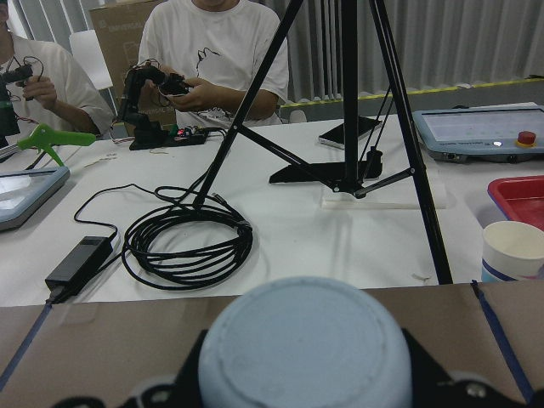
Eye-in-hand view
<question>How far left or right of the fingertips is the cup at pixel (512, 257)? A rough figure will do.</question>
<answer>right by 10 inches</answer>
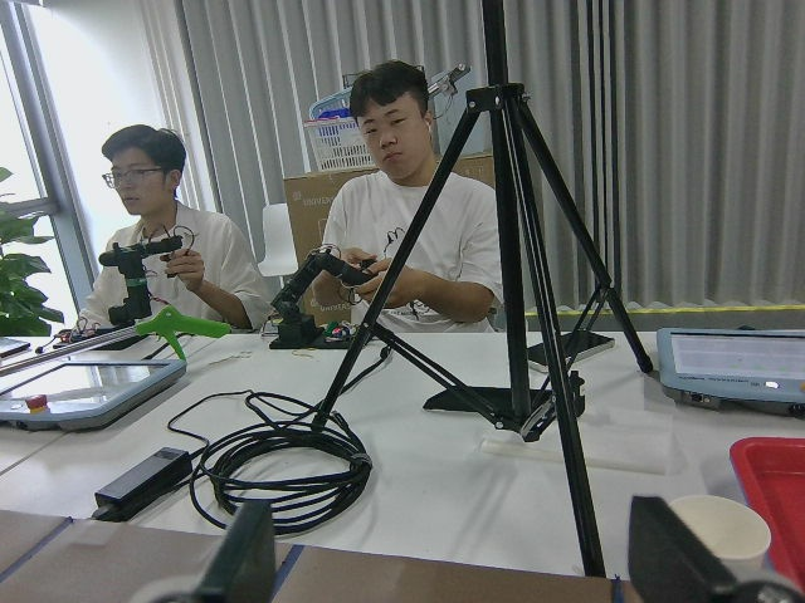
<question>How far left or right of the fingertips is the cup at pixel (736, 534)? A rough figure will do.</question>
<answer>right by 9 inches</answer>
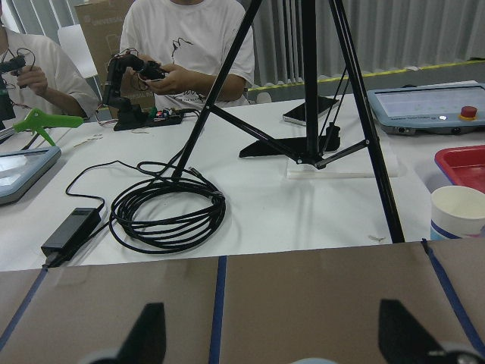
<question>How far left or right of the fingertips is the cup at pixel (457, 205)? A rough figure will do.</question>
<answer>right by 10 inches</answer>
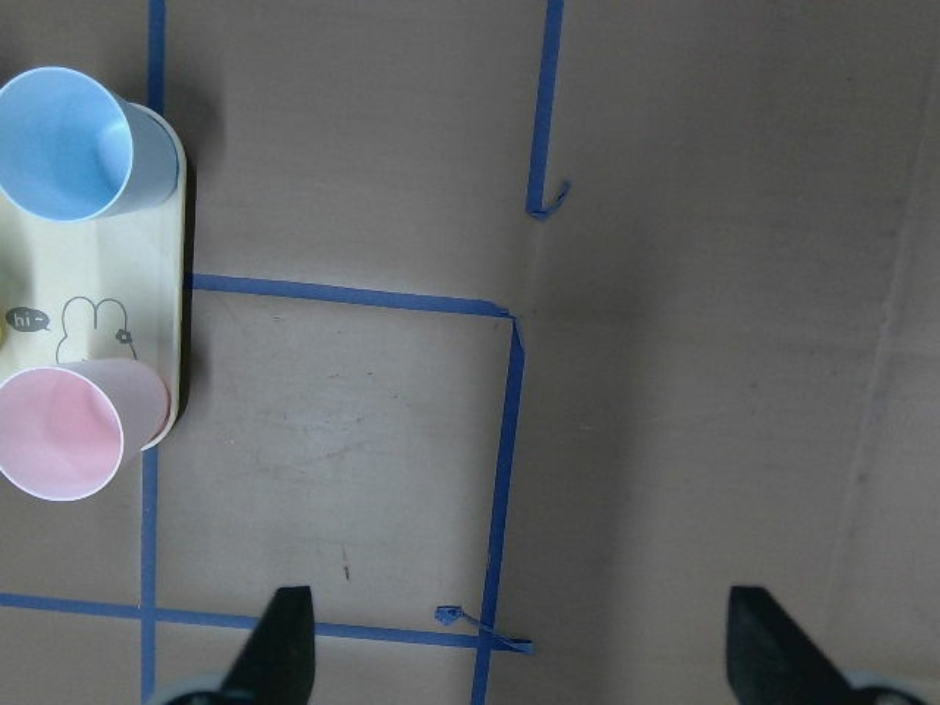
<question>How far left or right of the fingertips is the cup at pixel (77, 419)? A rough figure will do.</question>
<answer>left by 11 inches</answer>
